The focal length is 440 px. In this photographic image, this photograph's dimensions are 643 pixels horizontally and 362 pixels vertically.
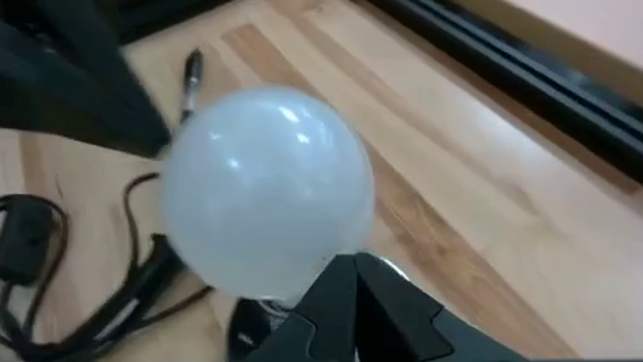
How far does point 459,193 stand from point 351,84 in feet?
0.438

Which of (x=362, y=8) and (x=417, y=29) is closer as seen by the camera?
(x=417, y=29)

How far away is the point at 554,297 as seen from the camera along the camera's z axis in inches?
8.53

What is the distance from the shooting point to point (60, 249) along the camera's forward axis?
0.288 m

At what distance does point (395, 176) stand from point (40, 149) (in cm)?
28.7

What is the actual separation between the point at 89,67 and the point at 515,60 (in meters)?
0.284

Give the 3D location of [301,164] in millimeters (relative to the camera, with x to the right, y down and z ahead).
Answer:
(-5, -4, 118)

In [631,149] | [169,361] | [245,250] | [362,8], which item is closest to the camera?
[245,250]

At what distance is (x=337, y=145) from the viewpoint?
12.8 cm

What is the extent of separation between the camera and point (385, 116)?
0.323m

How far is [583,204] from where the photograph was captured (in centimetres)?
24.9

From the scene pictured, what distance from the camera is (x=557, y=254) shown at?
23.1 cm

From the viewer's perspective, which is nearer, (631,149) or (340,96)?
(631,149)

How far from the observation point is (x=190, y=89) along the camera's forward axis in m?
0.372

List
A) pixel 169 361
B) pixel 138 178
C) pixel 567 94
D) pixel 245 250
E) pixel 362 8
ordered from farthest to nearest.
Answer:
pixel 362 8 > pixel 138 178 > pixel 567 94 > pixel 169 361 > pixel 245 250

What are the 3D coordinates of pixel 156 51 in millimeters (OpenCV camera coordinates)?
(-160, -125, 436)

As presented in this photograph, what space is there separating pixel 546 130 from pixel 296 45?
221mm

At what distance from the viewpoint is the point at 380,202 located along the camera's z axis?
0.272m

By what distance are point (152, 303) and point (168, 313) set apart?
0.014 meters

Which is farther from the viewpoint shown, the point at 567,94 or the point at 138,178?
the point at 138,178

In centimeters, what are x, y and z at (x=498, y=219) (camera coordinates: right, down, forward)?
(10.1, 2.2, 25.1)

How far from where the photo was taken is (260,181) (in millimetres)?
115

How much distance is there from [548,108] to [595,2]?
141 mm
